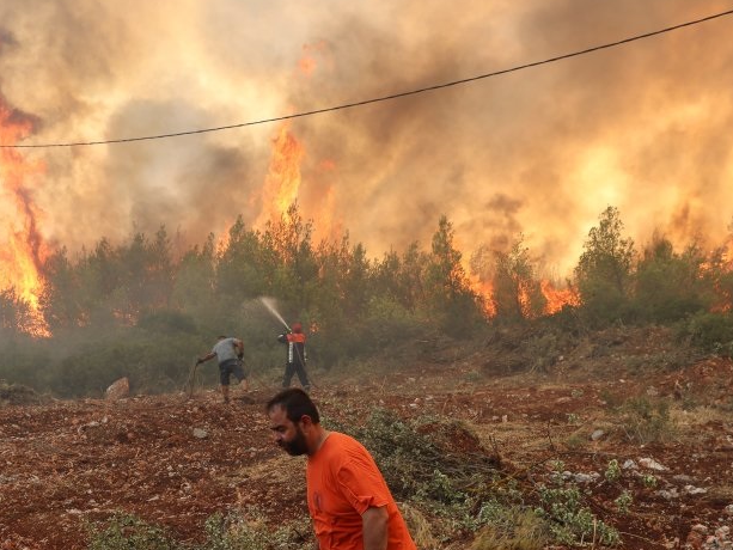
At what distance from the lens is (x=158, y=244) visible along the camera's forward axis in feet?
135

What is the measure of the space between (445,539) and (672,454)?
3910 mm

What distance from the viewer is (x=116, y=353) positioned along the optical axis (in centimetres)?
2329

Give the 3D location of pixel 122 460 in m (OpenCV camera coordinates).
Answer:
(-3.46, 2.64, 10.14)

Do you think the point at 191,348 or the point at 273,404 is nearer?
the point at 273,404

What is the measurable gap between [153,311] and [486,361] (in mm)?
16489

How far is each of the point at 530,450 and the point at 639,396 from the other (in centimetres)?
512

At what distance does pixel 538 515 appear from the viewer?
6141 millimetres

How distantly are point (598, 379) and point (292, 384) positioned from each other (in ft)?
29.4

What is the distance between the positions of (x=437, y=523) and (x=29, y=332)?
37343mm

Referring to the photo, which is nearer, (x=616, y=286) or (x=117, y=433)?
(x=117, y=433)

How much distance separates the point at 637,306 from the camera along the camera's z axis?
2524 cm

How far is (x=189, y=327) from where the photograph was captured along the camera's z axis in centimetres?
2892

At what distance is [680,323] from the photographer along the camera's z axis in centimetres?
2150

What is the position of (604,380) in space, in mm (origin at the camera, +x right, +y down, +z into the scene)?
(5842, 2619, 18126)

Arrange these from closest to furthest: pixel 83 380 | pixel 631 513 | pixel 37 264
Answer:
pixel 631 513
pixel 83 380
pixel 37 264

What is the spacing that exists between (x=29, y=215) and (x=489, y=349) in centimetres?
2709

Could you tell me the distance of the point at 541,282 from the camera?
3532 centimetres

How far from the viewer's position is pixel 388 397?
16.3 metres

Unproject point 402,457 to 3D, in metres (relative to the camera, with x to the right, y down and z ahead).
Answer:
(0.37, 1.88, 7.45)

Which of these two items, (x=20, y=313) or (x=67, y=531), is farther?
(x=20, y=313)

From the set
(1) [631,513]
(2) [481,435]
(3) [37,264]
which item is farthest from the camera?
(3) [37,264]

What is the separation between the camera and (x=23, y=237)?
39.7 meters
